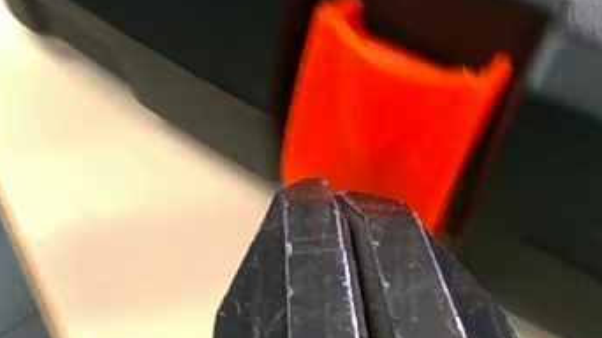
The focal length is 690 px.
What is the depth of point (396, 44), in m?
0.110
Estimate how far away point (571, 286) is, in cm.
11.6
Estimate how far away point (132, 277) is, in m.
0.149
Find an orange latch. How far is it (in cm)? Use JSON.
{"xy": [389, 124], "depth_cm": 10.6}
